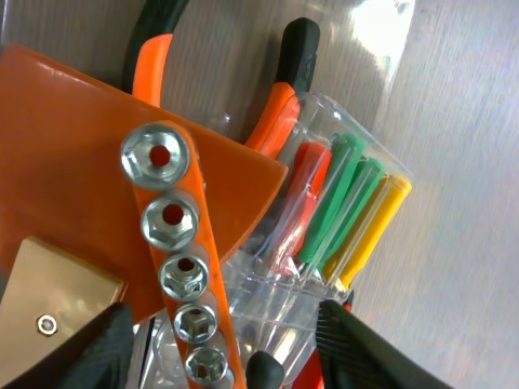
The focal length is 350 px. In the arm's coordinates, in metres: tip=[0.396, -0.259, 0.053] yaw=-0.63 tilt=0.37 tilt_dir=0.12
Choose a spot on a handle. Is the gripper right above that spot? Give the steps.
Handle: pixel (141, 77)
Spot straight below the gripper: (223, 319)
Offset right in the picture ≈ -0.018 m
Offset up in the picture ≈ 0.066 m
Picture right, in the arm's axes = (cos(yaw), sin(yaw)) = (cos(-0.63), sin(-0.63)) = (0.808, -0.589)
Picture up, in the arm's axes = (-sin(yaw), cos(yaw)) = (0.589, 0.808)
Move = offset right · picture right + offset up · picture up = -0.018 · (0.808, -0.589) + 0.066 · (0.589, 0.808) = (0.024, 0.064) m
New position = tip + move = (0.396, -0.259) + (0.024, 0.064) = (0.420, -0.195) m
Distance to move = √(0.024² + 0.064²) = 0.068 m
Lined up (within 0.02 m)? 0.068 ≥ 0.02, so no
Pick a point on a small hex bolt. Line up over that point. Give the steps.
Small hex bolt: pixel (47, 324)
Spot straight below the gripper: (223, 319)
Offset right in the picture ≈ -0.051 m
Offset up in the picture ≈ -0.010 m
Picture right, in the arm's axes = (cos(yaw), sin(yaw)) = (cos(-0.63), sin(-0.63)) = (0.808, -0.589)
Picture up, in the arm's axes = (-sin(yaw), cos(yaw)) = (0.589, 0.808)
Move = offset right · picture right + offset up · picture up = -0.051 · (0.808, -0.589) + (-0.010) · (0.589, 0.808) = (-0.047, 0.022) m
New position = tip + move = (0.396, -0.259) + (-0.047, 0.022) = (0.349, -0.237) m
Distance to move = √((-0.047)² + 0.022²) = 0.052 m
Lined up before the move (within 0.02 m)? 0.052 ≥ 0.02, so no
